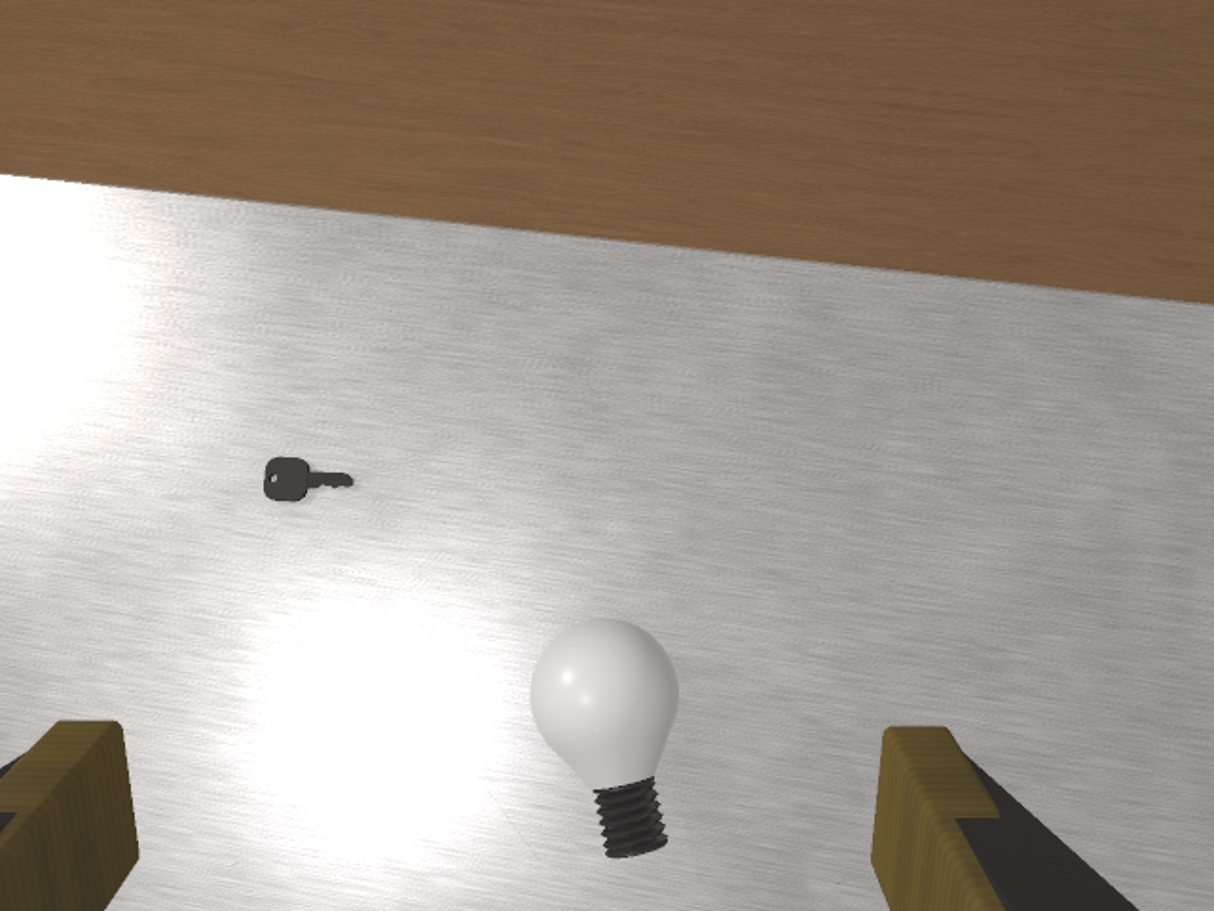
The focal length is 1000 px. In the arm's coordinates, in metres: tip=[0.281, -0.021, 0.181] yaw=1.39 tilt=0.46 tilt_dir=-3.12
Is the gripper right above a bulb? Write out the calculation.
Bulb: pixel (609, 722)
Going straight down, the gripper lands at: (636, 686)
Gap right in the picture ~ -0.010 m
Gap up in the picture ~ -0.013 m
Picture right, in the arm's axes = (cos(yaw), sin(yaw)) = (cos(1.39), sin(1.39)) = (0.180, 0.984)
Picture up, in the arm's axes = (-sin(yaw), cos(yaw)) = (-0.984, 0.180)
Move = gap right * picture right + gap up * picture up = -0.010 * (0.180, 0.984) + (-0.013) * (-0.984, 0.180) = (0.011, -0.012) m
New position = tip + move = (0.281, -0.021) + (0.011, -0.012) = (0.292, -0.033) m
Distance to move = sqrt(0.011**2 + (-0.012)**2) = 0.016 m
Lined up (within 0.02 m)? 0.016 < 0.02, so yes
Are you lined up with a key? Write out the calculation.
Key: pixel (298, 479)
Going straight down, the gripper lands at: (636, 686)
Gap right in the picture ~ -0.157 m
Gap up in the picture ~ 0.087 m
Picture right, in the arm's axes = (cos(yaw), sin(yaw)) = (cos(1.39), sin(1.39)) = (0.180, 0.984)
Picture up, in the arm's axes = (-sin(yaw), cos(yaw)) = (-0.984, 0.180)
Move = gap right * picture right + gap up * picture up = -0.157 * (0.180, 0.984) + 0.087 * (-0.984, 0.180) = (-0.114, -0.139) m
New position = tip + move = (0.281, -0.021) + (-0.114, -0.139) = (0.167, -0.160) m
Distance to move = sqrt((-0.114)**2 + (-0.139)**2) = 0.180 m
Lined up (within 0.02 m)? 0.180 >= 0.02, so no
